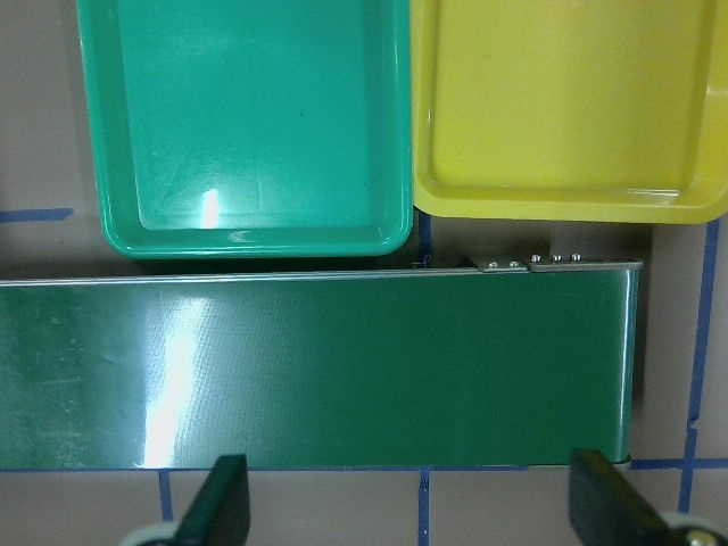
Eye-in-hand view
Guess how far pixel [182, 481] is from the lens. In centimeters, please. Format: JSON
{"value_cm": 49.6}

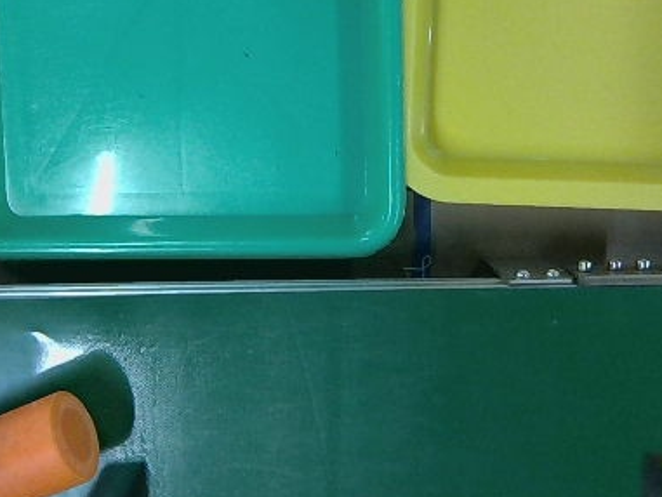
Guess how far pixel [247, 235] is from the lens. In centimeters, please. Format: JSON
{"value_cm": 44.6}

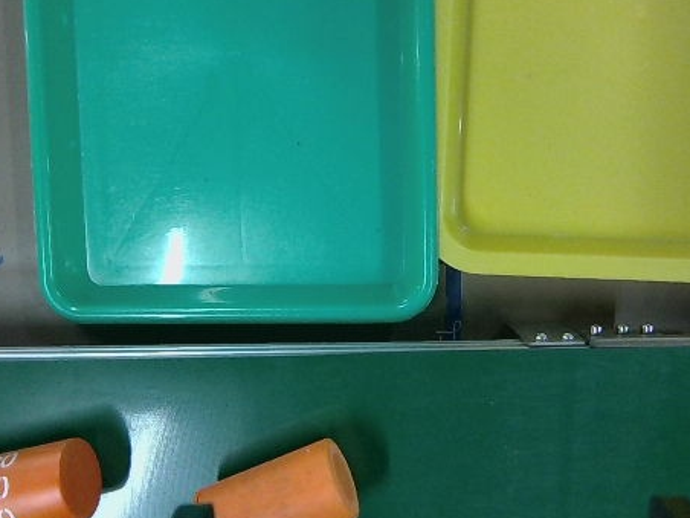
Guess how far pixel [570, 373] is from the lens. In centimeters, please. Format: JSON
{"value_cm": 39.1}

